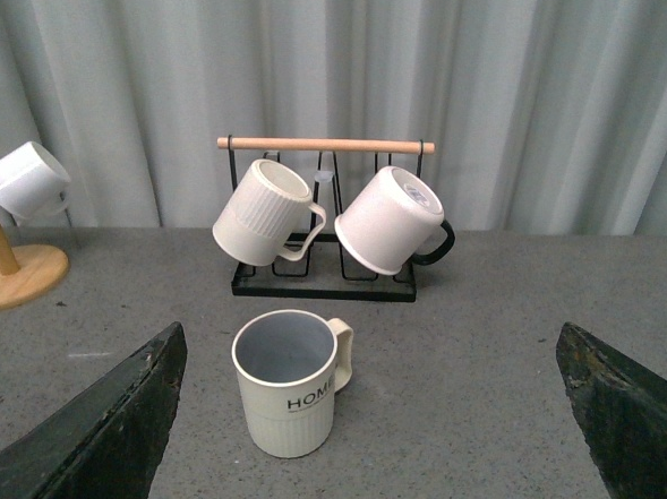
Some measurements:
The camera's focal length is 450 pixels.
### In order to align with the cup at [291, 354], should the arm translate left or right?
Confirmed: left.

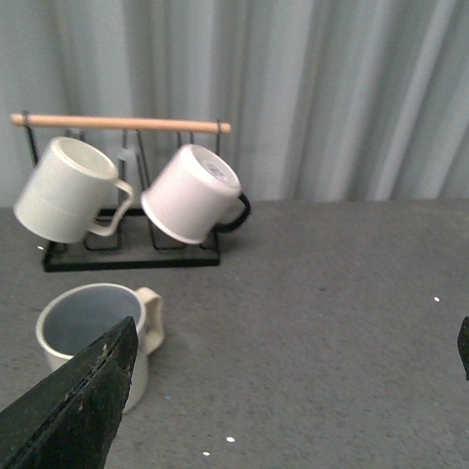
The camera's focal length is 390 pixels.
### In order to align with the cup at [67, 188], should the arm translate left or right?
Confirmed: left.

